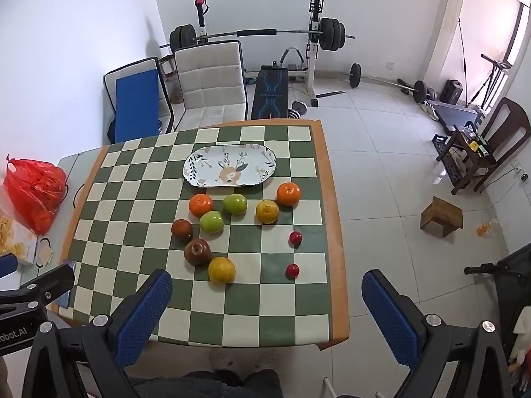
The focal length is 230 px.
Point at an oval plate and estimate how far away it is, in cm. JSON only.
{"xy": [224, 165], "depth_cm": 67.9}
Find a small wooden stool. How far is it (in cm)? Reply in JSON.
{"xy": [440, 212], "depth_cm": 116.4}
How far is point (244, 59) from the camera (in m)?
2.073
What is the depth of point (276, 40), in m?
1.884
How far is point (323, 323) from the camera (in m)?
0.455
